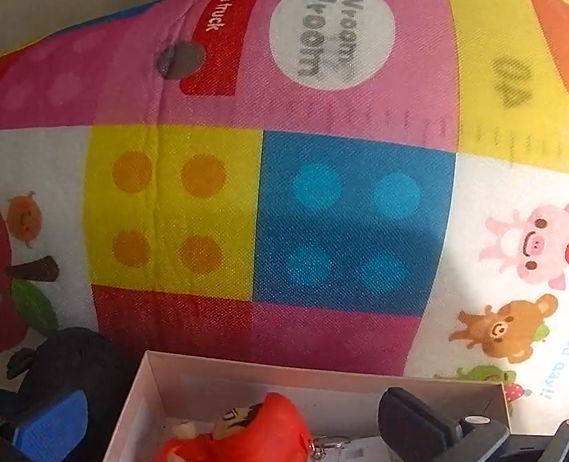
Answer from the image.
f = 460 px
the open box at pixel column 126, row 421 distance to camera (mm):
206
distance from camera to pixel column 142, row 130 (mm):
246
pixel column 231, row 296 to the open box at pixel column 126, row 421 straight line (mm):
92
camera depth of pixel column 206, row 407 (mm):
247
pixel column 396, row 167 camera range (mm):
235
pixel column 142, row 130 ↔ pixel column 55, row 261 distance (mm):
98
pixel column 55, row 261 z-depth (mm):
260
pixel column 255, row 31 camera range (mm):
250
